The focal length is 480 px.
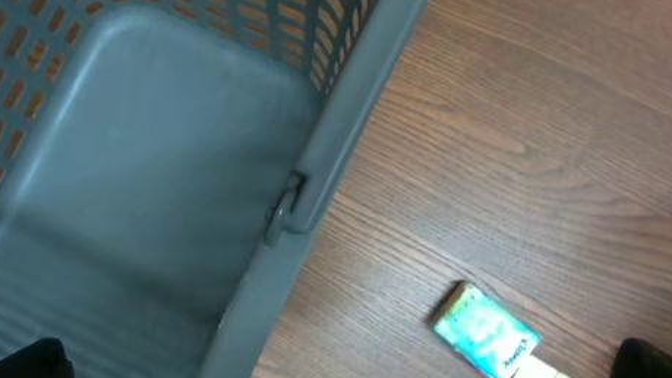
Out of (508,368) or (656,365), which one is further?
(508,368)

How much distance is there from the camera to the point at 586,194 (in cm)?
44.6

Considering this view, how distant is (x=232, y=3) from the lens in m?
0.365

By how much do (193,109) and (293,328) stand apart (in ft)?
0.710

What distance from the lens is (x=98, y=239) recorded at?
406 millimetres

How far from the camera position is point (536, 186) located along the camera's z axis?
1.461 ft

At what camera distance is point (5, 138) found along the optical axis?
0.378 meters

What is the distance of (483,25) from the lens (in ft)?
1.530

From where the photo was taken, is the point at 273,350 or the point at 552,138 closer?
the point at 273,350

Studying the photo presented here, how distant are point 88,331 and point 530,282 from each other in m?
0.391

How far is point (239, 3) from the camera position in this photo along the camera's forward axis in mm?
359

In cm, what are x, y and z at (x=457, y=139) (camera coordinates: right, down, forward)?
(11.2, -4.5, 45.0)

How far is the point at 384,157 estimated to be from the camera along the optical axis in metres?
0.445

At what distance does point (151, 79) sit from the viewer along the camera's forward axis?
0.426 metres

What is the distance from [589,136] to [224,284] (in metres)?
0.359

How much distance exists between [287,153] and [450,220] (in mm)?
160

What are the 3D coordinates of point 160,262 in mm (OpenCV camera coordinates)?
(-153, 64, 405)

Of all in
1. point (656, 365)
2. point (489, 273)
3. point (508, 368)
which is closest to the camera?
point (656, 365)

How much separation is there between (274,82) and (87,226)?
20.9 centimetres

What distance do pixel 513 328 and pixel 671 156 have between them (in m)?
0.225

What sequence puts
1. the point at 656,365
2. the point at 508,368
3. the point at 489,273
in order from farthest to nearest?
the point at 489,273 → the point at 508,368 → the point at 656,365

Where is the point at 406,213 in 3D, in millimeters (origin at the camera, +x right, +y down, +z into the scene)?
(63, 22, 439)
